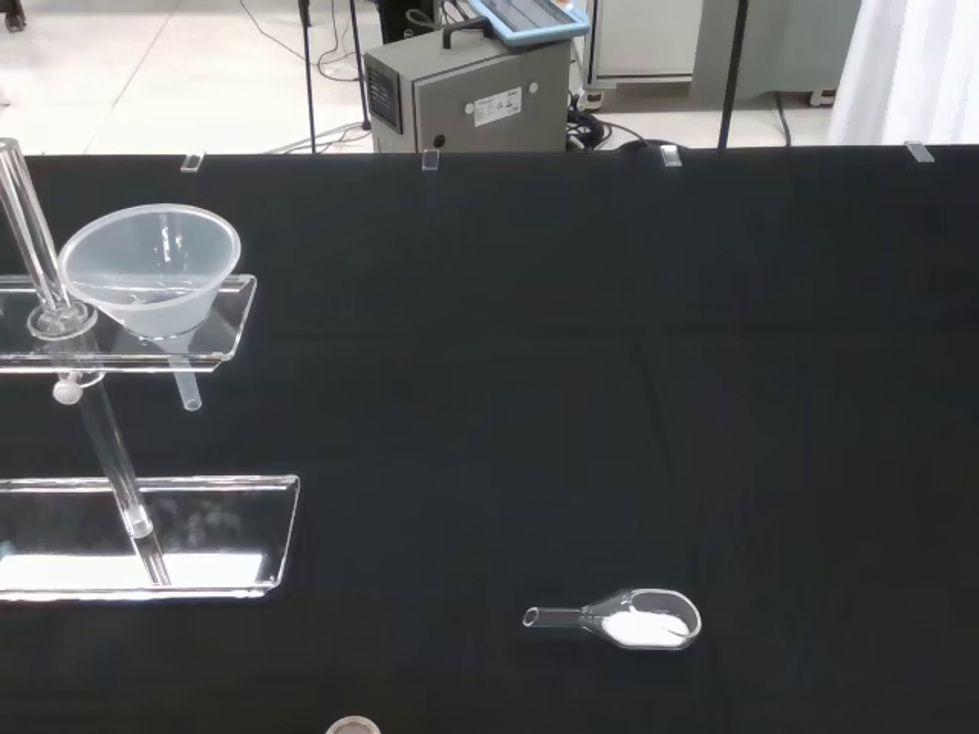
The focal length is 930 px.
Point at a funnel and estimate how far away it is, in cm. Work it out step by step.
Position in the image: (150, 271)
Edge pixels: (93, 222), (213, 299)
Apparent size = sqrt((213 - 93)**2 + (299 - 222)**2) = 143 px
Real size ~ 8.0 cm
Depth = focal length * real size / apparent size = 930 * 8.0 / 143 = 52.0 cm
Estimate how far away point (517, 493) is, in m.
0.669
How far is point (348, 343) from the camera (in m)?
0.800
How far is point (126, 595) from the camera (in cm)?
60.0
